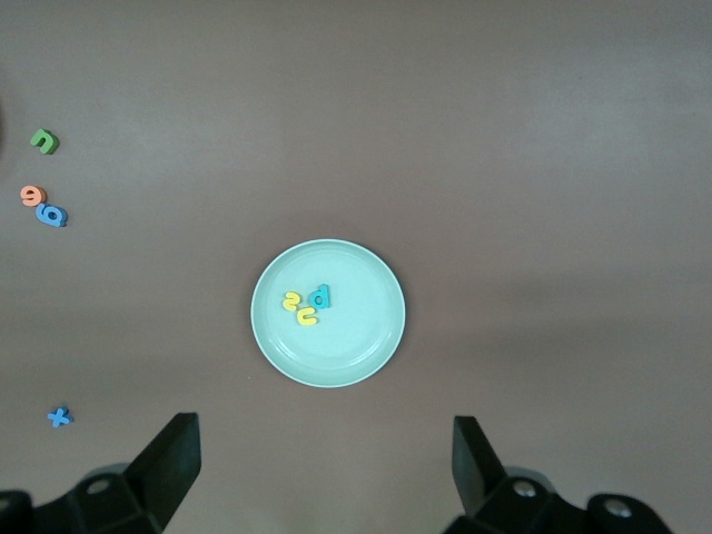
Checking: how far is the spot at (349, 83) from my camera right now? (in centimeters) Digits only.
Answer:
52.9
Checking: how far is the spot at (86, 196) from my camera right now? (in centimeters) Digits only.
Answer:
54.9
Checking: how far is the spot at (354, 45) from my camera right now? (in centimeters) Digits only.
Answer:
52.1
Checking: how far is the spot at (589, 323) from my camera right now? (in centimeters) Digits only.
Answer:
58.8
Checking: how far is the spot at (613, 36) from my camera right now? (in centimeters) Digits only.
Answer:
52.4
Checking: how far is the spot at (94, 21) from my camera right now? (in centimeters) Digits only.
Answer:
51.3
